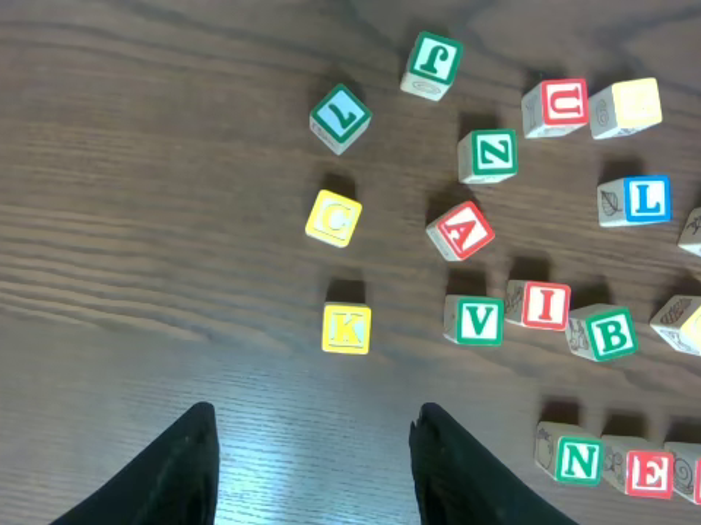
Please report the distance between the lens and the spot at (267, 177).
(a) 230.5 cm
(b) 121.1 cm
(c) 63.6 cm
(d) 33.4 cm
d
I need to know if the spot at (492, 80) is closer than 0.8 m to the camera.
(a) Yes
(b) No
a
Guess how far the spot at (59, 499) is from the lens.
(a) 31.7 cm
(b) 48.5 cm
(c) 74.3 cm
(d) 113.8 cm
a
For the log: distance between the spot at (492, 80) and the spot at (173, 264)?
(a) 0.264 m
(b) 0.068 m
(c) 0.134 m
a
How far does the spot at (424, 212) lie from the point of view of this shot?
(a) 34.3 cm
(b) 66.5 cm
a
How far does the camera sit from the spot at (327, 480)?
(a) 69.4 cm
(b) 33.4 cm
b
